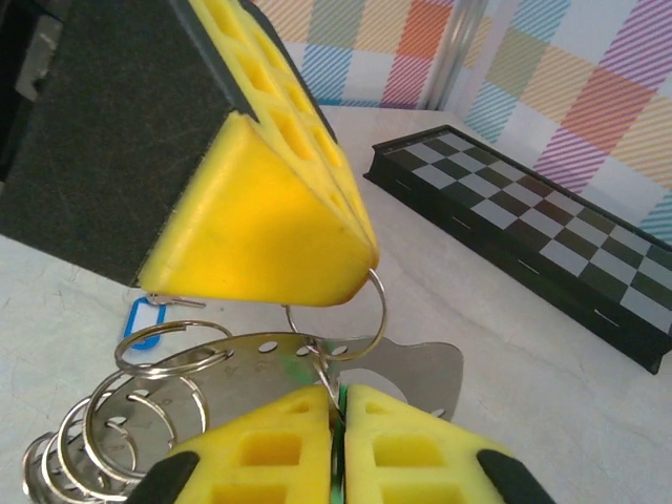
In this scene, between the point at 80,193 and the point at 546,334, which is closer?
the point at 80,193

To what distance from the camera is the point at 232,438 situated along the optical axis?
0.225ft

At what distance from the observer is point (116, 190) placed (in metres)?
0.07

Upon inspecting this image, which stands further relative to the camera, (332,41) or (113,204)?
(332,41)

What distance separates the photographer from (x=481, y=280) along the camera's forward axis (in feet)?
1.34

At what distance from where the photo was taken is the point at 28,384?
0.778 feet

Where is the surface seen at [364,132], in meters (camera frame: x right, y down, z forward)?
(0.051, -0.181, 0.619)

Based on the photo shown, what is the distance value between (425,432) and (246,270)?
4.1cm

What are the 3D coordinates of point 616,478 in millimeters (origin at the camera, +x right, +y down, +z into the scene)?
(194, 153, 278)

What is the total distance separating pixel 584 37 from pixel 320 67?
1.275 ft

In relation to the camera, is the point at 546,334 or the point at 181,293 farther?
the point at 546,334

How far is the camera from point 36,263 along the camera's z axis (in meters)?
0.30

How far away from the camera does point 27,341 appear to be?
257mm

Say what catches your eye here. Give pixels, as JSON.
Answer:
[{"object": "blue key", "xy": [145, 318]}, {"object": "flat grey tag", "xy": [412, 368]}, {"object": "green key", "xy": [334, 462]}]

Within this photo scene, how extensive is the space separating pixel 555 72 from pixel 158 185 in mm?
709

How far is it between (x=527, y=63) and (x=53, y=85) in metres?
0.74

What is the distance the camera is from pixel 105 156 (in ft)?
0.21

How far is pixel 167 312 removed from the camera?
29.7 cm
